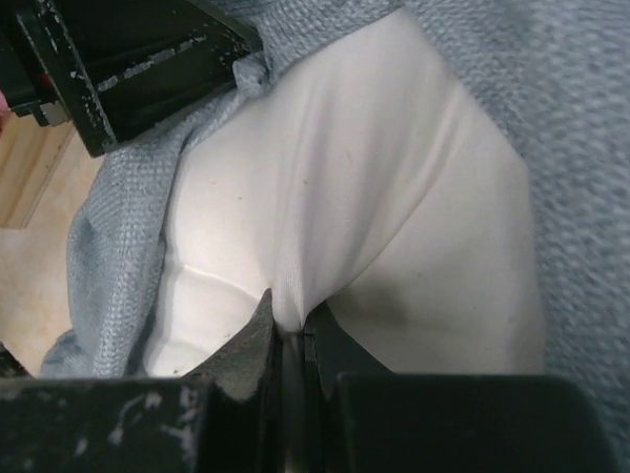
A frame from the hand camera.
Query: Which is nearest the camera out of the point at (323, 371) and the point at (418, 260)?
Result: point at (323, 371)
Query: Which is more close to camera, the point at (195, 59) or the point at (51, 78)?
Result: point at (51, 78)
Query: Camera-to-point at (305, 96) range? I need it in centimeters. Digits only.
Result: 15.4
Query: Give me the range from the camera to the point at (429, 308). I need it in centimeters. Digits only.
Result: 13.1
Query: Check whether the distance from the camera to the point at (283, 293) is below 6 cm. True or false?
Result: False
Query: Estimate how far the point at (51, 78) lies from the point at (195, 59) in the physical scene. I need it in centimeters. Digits only.
Result: 5.1
